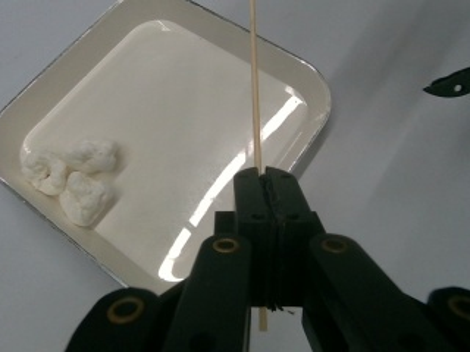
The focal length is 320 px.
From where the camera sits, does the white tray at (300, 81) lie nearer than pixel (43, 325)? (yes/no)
no
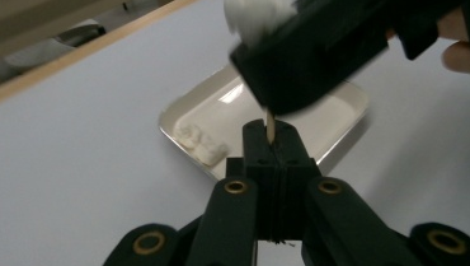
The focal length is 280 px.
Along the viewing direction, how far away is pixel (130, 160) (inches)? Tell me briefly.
Somewhere near 10.1in.
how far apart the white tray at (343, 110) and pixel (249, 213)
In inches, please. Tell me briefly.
Best guess: 8.4in.
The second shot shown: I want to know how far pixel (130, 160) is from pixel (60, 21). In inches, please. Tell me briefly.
Looks like 52.1in.
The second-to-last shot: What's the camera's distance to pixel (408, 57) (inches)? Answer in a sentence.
The camera is 8.0in from pixel (408, 57).
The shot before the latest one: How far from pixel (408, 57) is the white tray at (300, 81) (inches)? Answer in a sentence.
That's roughly 3.0in.
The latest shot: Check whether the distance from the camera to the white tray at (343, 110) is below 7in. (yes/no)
no
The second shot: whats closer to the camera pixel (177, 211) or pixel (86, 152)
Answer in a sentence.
It's pixel (177, 211).
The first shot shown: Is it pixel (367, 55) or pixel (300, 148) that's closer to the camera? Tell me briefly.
Going with pixel (300, 148).
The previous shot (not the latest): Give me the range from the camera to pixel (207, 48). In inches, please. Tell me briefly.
Approximately 8.1in.
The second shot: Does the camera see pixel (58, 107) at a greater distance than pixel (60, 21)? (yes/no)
no
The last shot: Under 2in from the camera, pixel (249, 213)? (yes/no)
no
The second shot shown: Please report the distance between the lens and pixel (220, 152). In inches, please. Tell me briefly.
9.1in or so.
